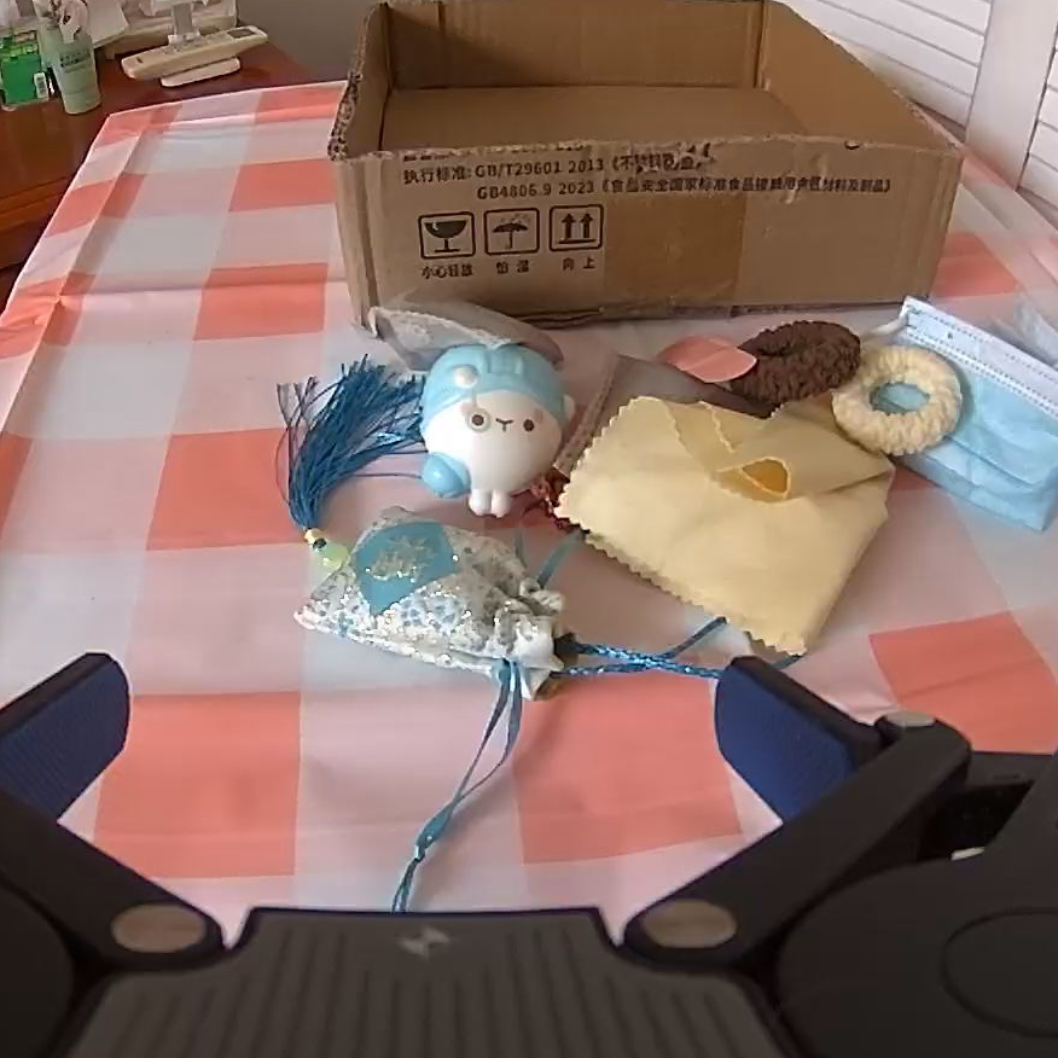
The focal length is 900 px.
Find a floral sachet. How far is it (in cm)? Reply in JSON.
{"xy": [426, 592], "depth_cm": 24.1}
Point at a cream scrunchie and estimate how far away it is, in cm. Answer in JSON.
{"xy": [897, 393], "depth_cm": 28.8}
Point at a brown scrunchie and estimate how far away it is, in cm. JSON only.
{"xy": [796, 356], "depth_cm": 27.9}
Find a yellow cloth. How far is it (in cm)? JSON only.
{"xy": [737, 513], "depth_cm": 25.2}
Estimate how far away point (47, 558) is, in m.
0.284
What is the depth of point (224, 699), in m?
0.244
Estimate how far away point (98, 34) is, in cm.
80.5
